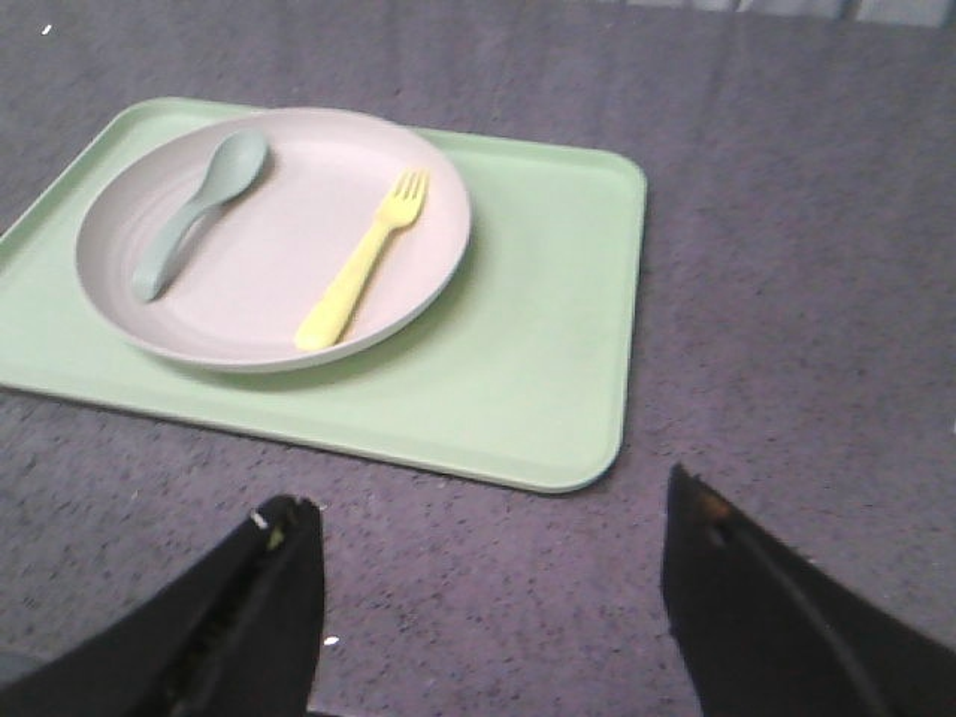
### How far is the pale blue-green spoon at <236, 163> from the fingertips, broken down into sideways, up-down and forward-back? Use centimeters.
left by 16.1cm, up by 1.0cm, forward by 39.6cm

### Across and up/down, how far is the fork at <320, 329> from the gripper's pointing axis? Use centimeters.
left by 8.8cm, down by 6.3cm

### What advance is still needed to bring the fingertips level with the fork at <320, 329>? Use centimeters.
approximately 27.7cm

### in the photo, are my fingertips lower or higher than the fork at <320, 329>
lower

